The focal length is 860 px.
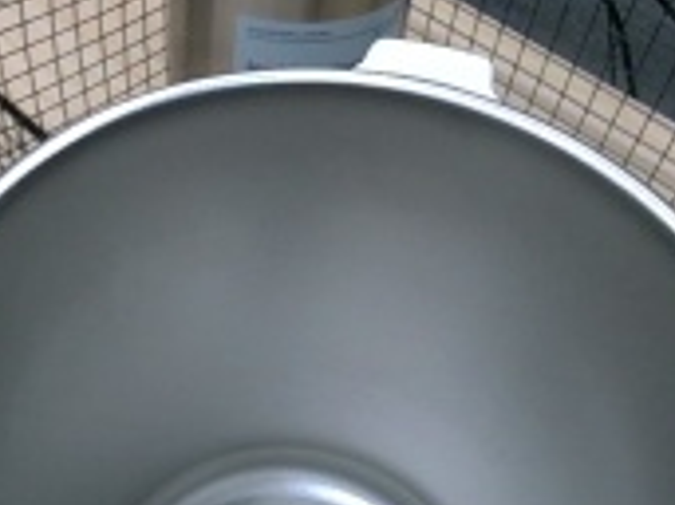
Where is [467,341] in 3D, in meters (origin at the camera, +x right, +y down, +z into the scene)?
(0.016, 0.011, 0.108)

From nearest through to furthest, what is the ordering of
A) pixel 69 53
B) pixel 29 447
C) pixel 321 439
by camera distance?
1. pixel 29 447
2. pixel 321 439
3. pixel 69 53

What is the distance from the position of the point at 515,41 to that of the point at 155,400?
46.3cm

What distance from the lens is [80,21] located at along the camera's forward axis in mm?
497

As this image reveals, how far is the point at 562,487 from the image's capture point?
0.103 meters

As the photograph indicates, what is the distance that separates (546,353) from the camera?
10.3 cm

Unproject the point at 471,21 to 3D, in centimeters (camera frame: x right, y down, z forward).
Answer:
(8.0, -14.1, 53.9)

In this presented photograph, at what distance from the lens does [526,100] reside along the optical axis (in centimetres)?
49.5

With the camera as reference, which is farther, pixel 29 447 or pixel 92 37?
pixel 92 37

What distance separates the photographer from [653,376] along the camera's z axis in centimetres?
9.4

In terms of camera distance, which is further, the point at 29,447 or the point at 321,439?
the point at 321,439

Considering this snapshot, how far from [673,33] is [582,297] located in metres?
1.736

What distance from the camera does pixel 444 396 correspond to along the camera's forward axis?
0.111 m

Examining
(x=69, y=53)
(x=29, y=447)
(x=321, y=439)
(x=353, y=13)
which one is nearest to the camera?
(x=29, y=447)

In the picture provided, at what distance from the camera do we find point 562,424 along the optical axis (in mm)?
103

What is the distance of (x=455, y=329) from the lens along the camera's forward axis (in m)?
0.108

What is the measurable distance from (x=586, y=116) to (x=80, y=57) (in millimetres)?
282

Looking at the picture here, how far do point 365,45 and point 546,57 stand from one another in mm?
265

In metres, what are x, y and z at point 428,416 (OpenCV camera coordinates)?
(0.011, 0.021, 0.113)

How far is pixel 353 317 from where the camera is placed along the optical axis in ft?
0.366
